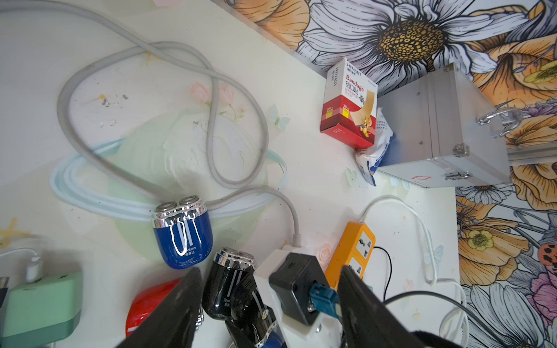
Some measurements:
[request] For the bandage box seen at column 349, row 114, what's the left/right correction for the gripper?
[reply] Probably 0.141 m right.
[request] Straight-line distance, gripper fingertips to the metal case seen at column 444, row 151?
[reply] 0.375 m from the fingertips.
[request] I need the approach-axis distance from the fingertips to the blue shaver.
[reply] Roughly 0.097 m ahead of the tips.
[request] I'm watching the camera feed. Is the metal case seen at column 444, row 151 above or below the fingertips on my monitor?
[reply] The metal case seen at column 444, row 151 appears above the fingertips in the picture.
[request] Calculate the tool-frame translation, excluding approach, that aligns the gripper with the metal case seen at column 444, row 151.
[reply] It's 0.286 m right and 0.035 m down in the gripper's frame.
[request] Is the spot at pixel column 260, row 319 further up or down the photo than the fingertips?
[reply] In the photo, the spot at pixel column 260, row 319 appears further down.
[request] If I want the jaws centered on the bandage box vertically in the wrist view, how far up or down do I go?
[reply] Approximately 0.009 m up.
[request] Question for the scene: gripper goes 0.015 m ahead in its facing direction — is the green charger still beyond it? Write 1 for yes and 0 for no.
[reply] 1
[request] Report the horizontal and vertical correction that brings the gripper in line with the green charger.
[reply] It needs 0.188 m left and 0.083 m down.
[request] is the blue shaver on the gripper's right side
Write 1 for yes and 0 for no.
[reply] 0
